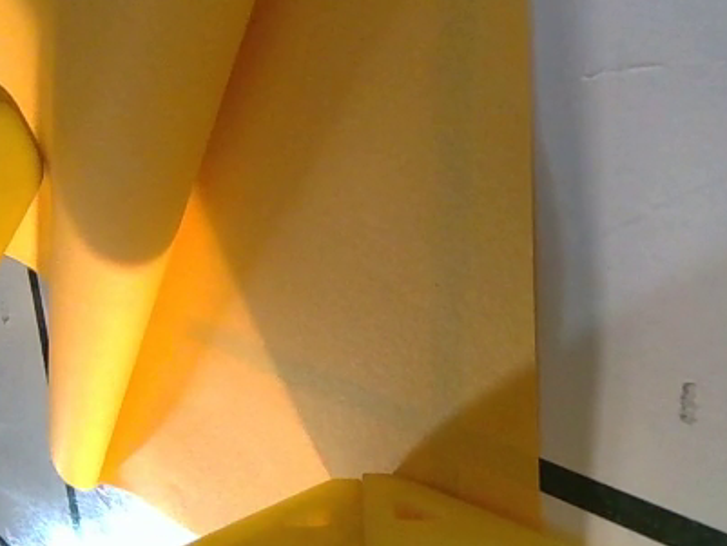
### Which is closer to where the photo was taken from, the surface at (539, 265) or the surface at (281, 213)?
Measured from the camera, the closer of the surface at (539, 265) and the surface at (281, 213) is the surface at (539, 265).

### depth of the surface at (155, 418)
In this image, the depth of the surface at (155, 418) is roughly 5.0 inches.

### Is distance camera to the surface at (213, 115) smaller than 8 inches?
yep

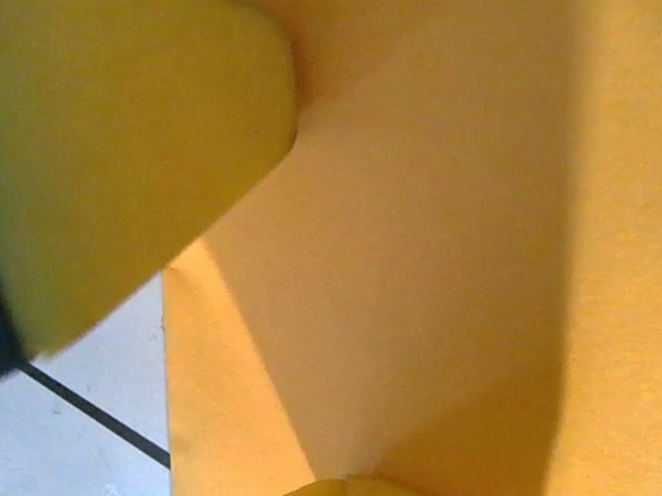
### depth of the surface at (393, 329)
In this image, the depth of the surface at (393, 329) is roughly 3.3 inches.

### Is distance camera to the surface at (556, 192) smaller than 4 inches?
yep

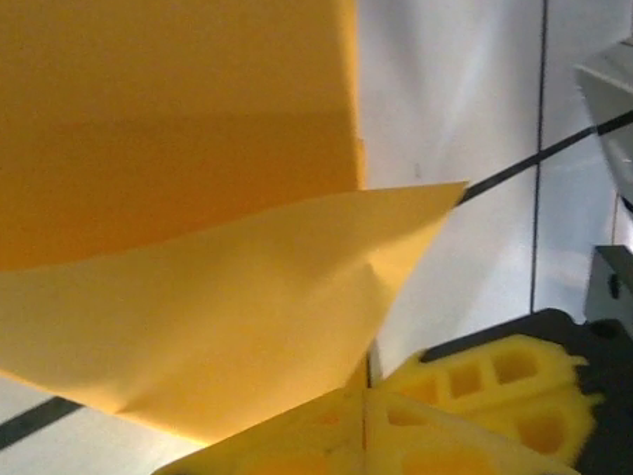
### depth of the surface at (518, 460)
In this image, the depth of the surface at (518, 460) is roughly 2.7 inches.

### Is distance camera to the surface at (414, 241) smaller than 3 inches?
nope

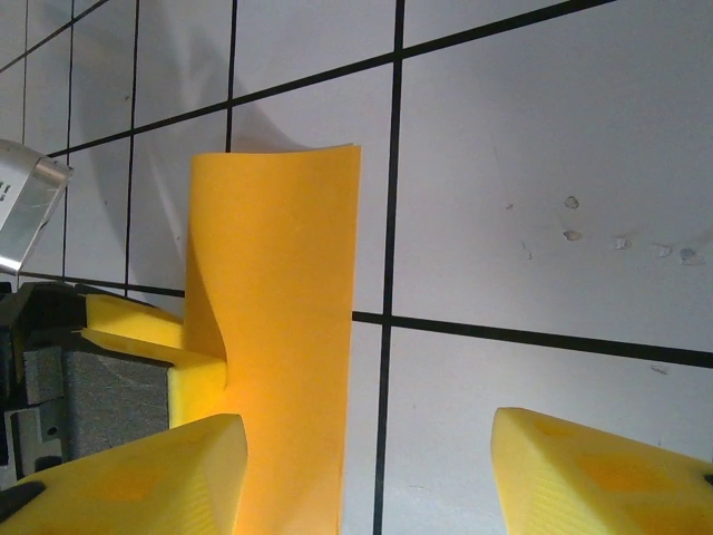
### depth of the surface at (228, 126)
In this image, the depth of the surface at (228, 126) is roughly 8.8 inches.

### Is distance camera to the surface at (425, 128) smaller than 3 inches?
nope

